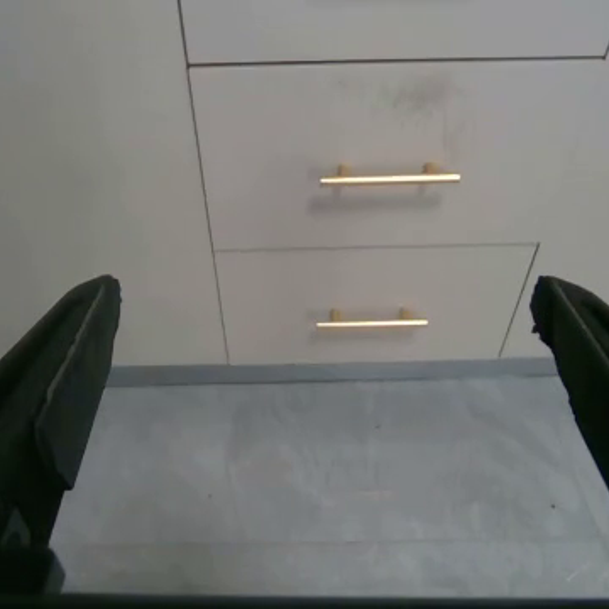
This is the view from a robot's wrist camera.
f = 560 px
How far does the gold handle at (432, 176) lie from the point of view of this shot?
54.8 cm
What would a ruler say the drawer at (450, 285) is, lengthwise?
36.5 cm
